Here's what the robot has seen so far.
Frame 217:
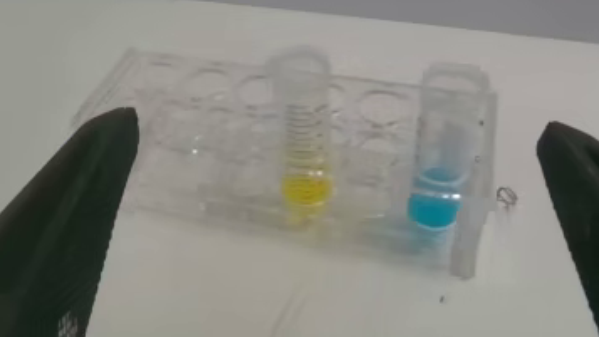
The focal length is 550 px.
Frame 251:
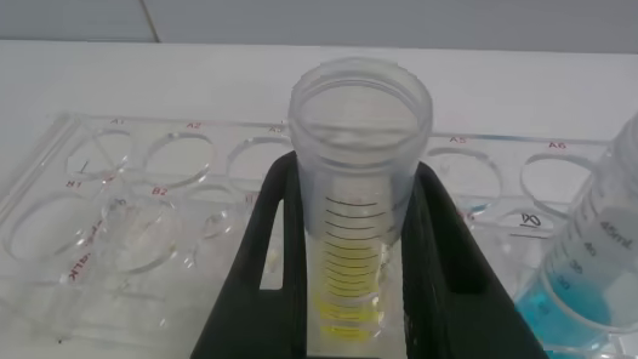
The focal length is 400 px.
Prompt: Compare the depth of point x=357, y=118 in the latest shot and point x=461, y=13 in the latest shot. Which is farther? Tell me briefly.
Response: Looks like point x=461, y=13 in the latest shot.

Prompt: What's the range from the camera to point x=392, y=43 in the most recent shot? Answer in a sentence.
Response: I'd say 0.322 m.

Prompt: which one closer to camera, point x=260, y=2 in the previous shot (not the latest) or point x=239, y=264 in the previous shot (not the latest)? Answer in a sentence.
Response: Point x=239, y=264 in the previous shot (not the latest) sits closer.

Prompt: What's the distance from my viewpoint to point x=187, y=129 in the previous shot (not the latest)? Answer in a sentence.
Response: That's 0.332 m.

